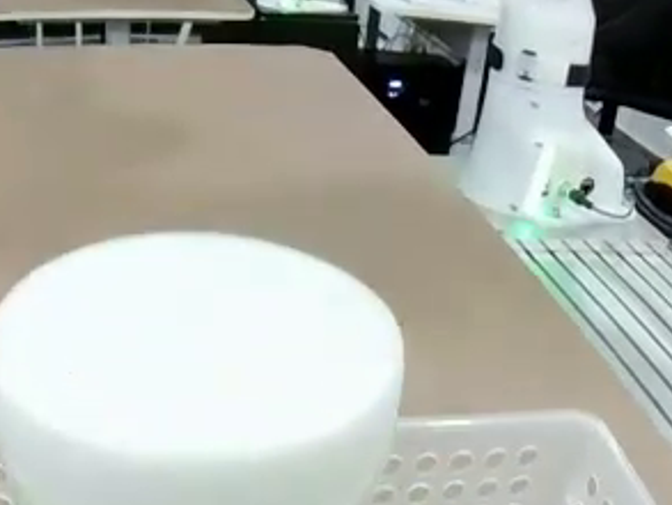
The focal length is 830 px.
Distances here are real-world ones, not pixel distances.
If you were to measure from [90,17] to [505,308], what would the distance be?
1.496 meters

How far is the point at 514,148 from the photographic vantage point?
0.904 m

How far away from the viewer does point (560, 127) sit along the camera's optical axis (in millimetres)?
893

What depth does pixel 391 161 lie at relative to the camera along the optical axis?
2.230 ft

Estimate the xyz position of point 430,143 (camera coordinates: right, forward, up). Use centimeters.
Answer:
(32.1, 278.5, 36.8)

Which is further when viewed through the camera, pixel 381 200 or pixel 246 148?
pixel 246 148

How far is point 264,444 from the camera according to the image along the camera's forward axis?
0.309ft

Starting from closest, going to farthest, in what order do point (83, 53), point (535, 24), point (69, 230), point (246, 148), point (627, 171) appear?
point (69, 230) < point (246, 148) < point (535, 24) < point (83, 53) < point (627, 171)

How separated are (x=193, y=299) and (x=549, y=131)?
82.2 centimetres

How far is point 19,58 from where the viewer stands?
88.8 cm

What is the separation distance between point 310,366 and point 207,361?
1.4 centimetres

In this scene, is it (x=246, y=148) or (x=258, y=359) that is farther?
(x=246, y=148)

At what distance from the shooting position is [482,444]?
0.248 meters

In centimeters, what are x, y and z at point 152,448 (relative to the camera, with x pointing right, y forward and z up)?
(-2.1, 9.2, -2.2)

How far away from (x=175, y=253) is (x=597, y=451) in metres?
0.173

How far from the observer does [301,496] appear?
9.9 cm

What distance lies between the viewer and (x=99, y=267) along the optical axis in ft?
0.417

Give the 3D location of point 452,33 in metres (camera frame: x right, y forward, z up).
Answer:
(0.320, 2.160, 0.583)

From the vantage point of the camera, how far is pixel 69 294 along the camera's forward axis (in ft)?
0.390

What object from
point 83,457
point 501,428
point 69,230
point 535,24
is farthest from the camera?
point 535,24

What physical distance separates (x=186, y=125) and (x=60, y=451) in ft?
2.097

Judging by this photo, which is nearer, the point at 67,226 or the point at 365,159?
the point at 67,226
